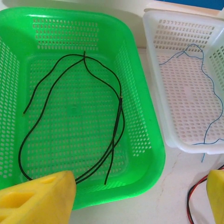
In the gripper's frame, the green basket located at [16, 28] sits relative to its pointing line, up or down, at 6.5 cm up.
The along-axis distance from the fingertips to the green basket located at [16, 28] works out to 32.1 cm.
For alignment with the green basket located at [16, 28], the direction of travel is left.
